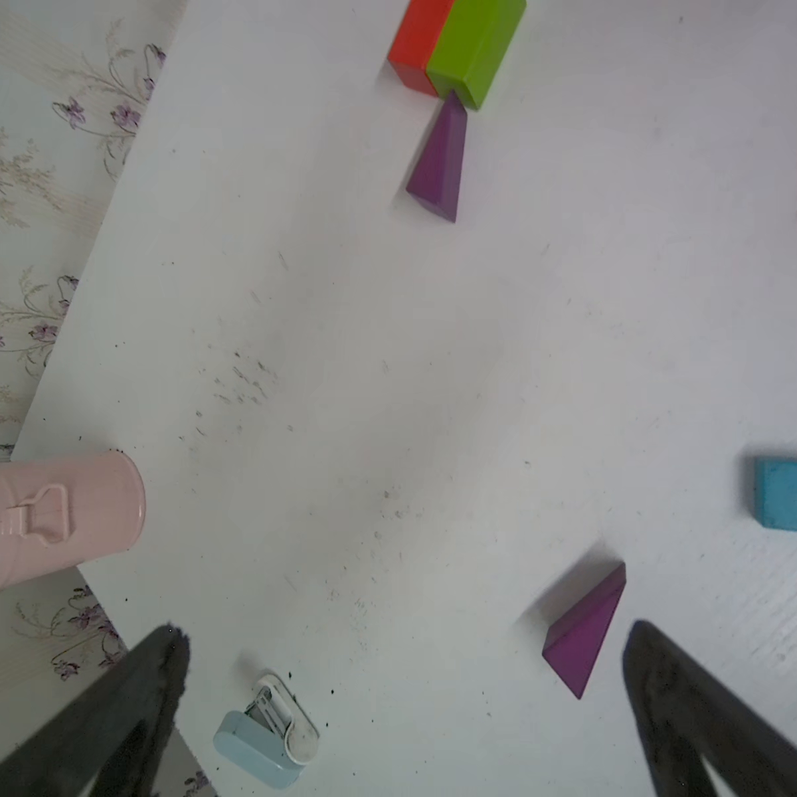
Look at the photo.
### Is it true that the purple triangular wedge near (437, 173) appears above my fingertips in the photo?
Yes

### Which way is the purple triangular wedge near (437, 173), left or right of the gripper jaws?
Right

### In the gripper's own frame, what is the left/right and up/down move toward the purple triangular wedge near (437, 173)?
19 millimeters to the right and 77 millimeters up

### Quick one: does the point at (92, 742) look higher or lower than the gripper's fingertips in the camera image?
Lower

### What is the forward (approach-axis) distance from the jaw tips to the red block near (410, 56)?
Roughly 261 millimeters

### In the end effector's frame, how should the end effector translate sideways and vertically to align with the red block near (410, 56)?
3 millimeters to the right and 135 millimeters up

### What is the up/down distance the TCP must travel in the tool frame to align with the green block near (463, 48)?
136 millimeters up

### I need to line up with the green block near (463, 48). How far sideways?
33 millimeters to the right

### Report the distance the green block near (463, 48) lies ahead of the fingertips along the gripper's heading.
Roughly 245 millimeters

